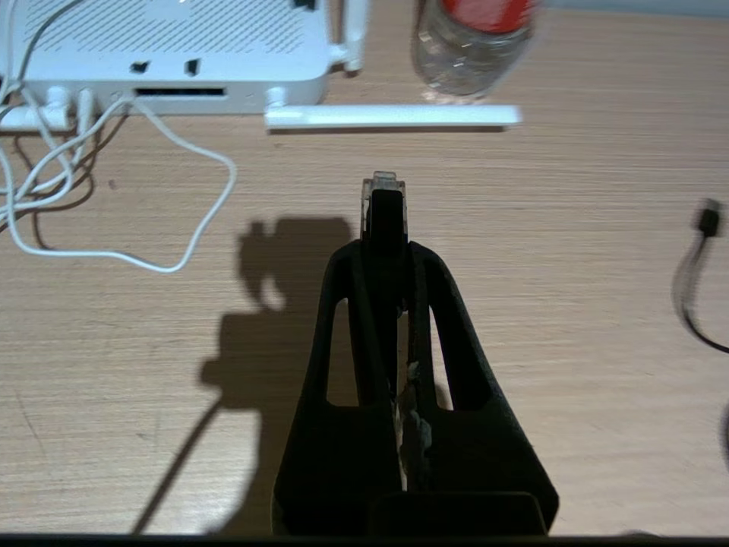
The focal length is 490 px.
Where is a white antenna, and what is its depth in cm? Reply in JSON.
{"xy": [391, 115], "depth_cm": 31.9}
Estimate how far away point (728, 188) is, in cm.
35.1
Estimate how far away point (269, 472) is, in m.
0.27
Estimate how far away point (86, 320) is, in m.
0.29
